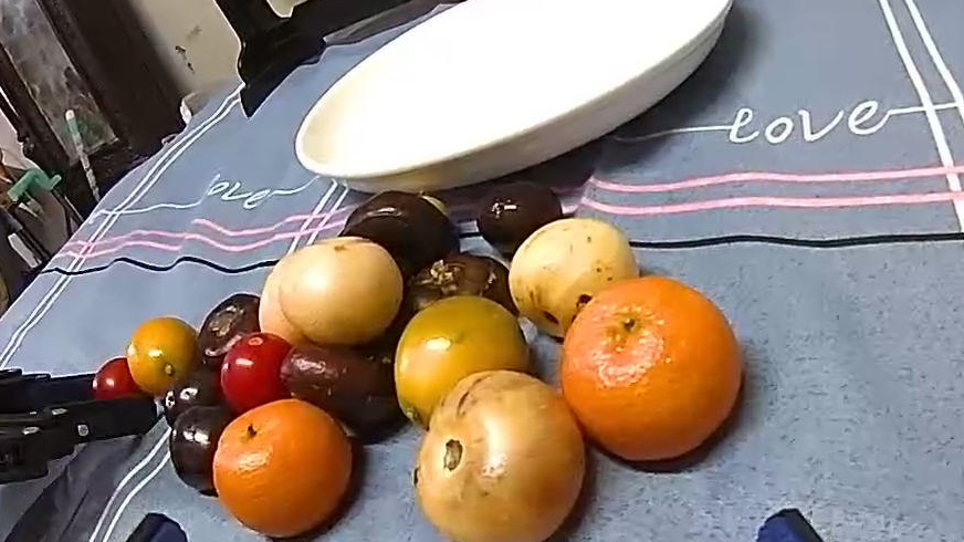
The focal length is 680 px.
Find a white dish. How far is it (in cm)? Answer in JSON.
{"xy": [549, 60], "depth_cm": 37.1}
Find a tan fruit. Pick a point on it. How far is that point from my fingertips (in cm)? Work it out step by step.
Where the fingertips would meet: pixel (483, 512), depth ≈ 12.9 cm
Tan fruit: pixel (500, 459), depth ≈ 15.0 cm
Forward = object depth - fingertip depth = 15.0 - 12.9 = 2.1 cm
Right of the fingertips ≈ 0.4 cm
Down from the fingertips ≈ -0.7 cm
Straight-line distance = sqrt(forward^2 + right^2 + down^2) = sqrt(2.1^2 + 0.4^2 + (-0.7)^2) = 2.2 cm
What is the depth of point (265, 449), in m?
0.19
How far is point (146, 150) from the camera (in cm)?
156.4
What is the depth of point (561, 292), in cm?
19.4
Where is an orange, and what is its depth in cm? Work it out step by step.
Location: (648, 358)
Edges: (602, 290), (698, 445)
Apparent size = sqrt((698 - 602)^2 + (445 - 290)^2) = 182 px
True size ≈ 4.4 cm
Depth = focal length * true size / apparent size = 680 * 4.4 / 182 = 16.4 cm
